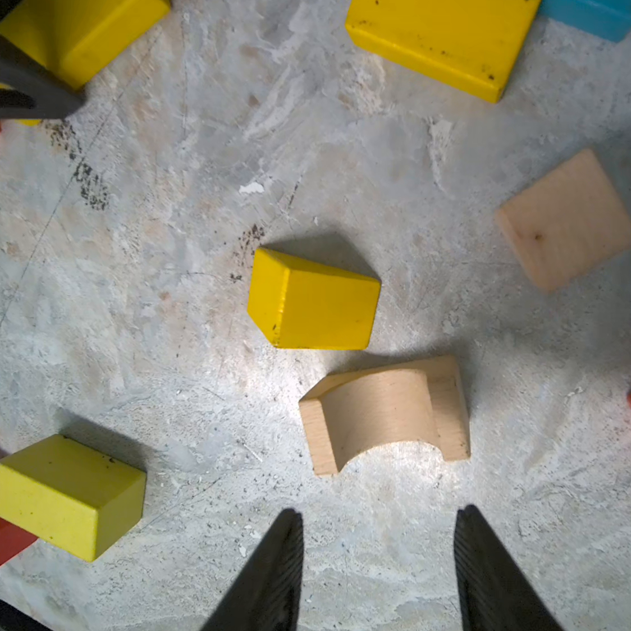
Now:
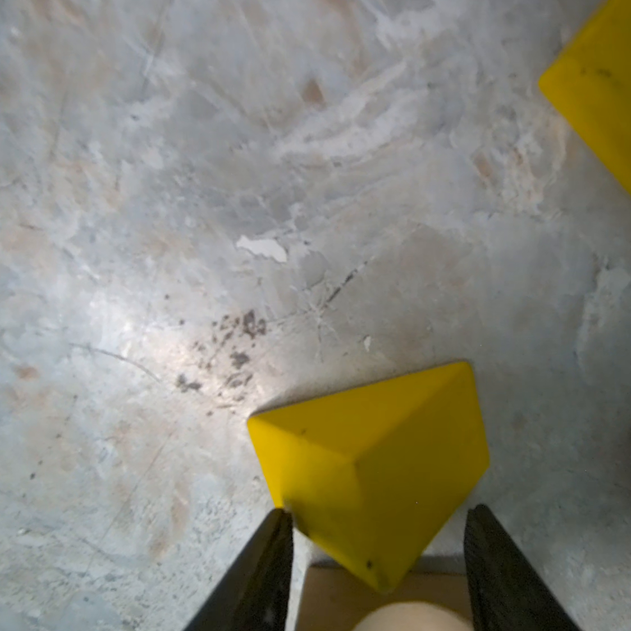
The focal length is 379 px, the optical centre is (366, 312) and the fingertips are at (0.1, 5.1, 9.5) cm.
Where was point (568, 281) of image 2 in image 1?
[414, 141]
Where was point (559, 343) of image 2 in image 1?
[423, 180]
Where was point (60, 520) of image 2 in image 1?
[194, 379]
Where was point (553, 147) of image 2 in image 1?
[376, 71]
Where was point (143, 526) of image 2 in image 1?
[233, 373]
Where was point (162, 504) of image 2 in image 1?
[239, 356]
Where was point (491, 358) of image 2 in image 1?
[386, 204]
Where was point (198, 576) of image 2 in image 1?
[267, 399]
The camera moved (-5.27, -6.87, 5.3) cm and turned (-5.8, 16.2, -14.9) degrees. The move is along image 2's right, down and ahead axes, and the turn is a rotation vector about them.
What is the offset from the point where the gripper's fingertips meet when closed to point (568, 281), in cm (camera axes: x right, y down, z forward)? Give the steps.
Same point in image 1: (414, 141)
Lens distortion: small
With the camera's turn undone = (414, 141) rotated by (5.8, -16.2, 14.9) degrees = (356, 100)
Disparity in x = 356 - 568 = -212 px
Pixels from centre = 356 - 366 = -10 px
Depth = (focal length * move right - pixels from centre * move ahead) / disparity = (379 * (-5.27) - (-10) * 5.3) / (-212) = (-1997.33 - (-53)) / (-212) = -1944.33 / (-212) = 9.2 cm
Right of the camera = (x - centre x) * depth / focal length = (568 - 366) * 9.2 / 379 = 4.9 cm
Down from the camera = (y - centre y) * depth / focal length = (281 - 312) * 9.2 / 379 = -0.8 cm
Offset = (right, down, depth) - fingertips = (4.9, -0.8, 9.2) - (0.1, 5.1, 9.5) = (4.8, -5.9, -0.3) cm
Between the fingers? no
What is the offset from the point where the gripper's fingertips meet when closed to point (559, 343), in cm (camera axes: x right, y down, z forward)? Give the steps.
Same point in image 1: (423, 180)
Lens distortion: small
With the camera's turn undone = (423, 180) rotated by (5.8, -16.2, 14.9) degrees = (354, 144)
Disparity in x = 354 - 559 = -205 px
Pixels from centre = 354 - 366 = -12 px
Depth = (focal length * move right - pixels from centre * move ahead) / disparity = (379 * (-5.27) - (-12) * 5.3) / (-205) = (-1997.33 - (-63.6)) / (-205) = -1933.73 / (-205) = 9.4 cm
Right of the camera = (x - centre x) * depth / focal length = (559 - 366) * 9.4 / 379 = 4.8 cm
Down from the camera = (y - centre y) * depth / focal length = (343 - 312) * 9.4 / 379 = 0.8 cm
Offset = (right, down, depth) - fingertips = (4.8, 0.8, 9.4) - (0.1, 5.1, 9.5) = (4.7, -4.3, -0.1) cm
Between the fingers? no
